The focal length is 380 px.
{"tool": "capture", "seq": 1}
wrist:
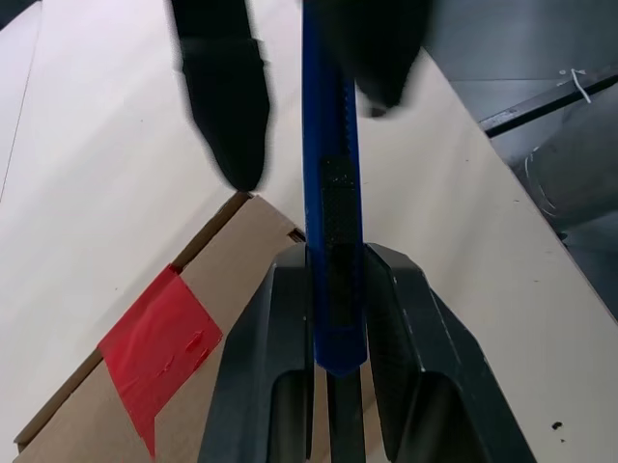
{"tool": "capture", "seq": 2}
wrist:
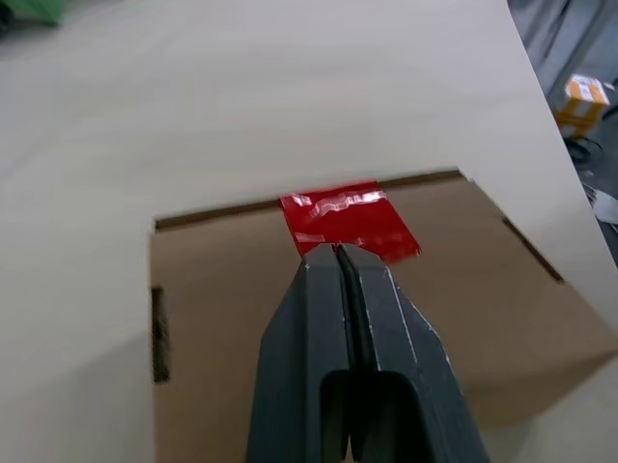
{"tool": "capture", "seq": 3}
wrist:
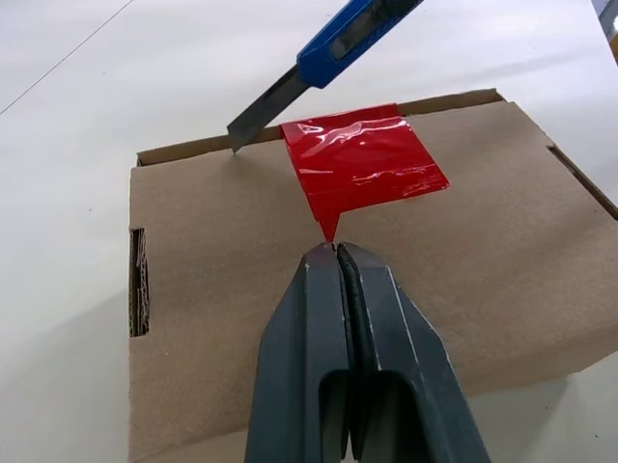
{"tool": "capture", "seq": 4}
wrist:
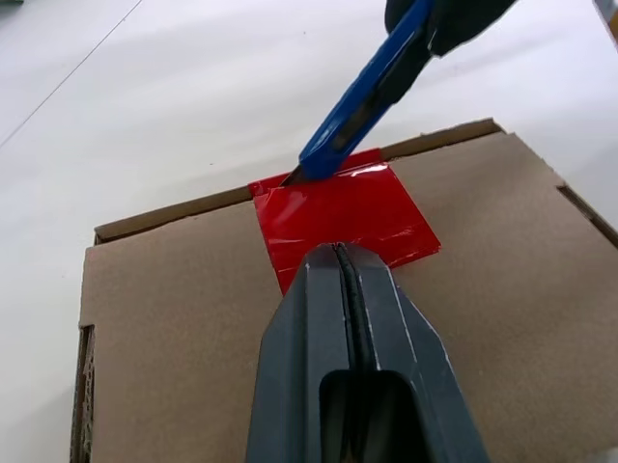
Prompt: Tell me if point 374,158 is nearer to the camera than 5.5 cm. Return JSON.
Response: {"estimate": false}

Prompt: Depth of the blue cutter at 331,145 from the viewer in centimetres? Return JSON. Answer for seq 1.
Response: {"estimate_cm": 10.2}

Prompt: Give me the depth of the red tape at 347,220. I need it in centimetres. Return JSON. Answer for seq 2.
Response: {"estimate_cm": 14.5}

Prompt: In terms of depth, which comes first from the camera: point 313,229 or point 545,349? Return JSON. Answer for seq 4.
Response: {"estimate": "point 545,349"}

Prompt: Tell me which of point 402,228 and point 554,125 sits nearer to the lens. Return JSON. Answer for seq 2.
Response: {"estimate": "point 402,228"}

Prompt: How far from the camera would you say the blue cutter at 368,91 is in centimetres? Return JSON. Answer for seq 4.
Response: {"estimate_cm": 10.8}

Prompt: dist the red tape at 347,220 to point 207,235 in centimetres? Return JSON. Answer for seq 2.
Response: {"estimate_cm": 5.2}

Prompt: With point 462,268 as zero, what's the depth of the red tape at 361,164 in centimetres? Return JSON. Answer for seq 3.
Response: {"estimate_cm": 2.5}

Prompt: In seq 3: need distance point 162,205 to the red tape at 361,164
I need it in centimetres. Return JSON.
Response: {"estimate_cm": 6.6}

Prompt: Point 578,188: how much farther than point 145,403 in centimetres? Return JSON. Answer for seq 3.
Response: {"estimate_cm": 3.8}

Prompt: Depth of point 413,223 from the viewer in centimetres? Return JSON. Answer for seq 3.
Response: {"estimate_cm": 11.3}

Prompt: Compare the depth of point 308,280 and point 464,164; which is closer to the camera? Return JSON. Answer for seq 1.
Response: {"estimate": "point 308,280"}

